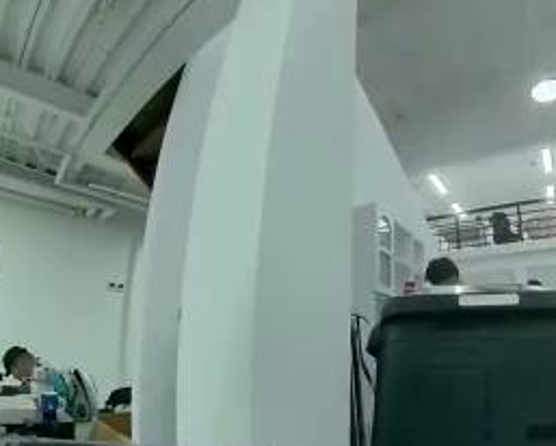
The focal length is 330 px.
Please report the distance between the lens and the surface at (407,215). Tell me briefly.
2.86 m or so.
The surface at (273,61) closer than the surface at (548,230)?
Yes
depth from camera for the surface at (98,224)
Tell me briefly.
Maybe 3.86 m.
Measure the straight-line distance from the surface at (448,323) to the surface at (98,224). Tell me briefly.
Close to 4.09 m.
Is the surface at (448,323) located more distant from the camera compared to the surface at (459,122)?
No
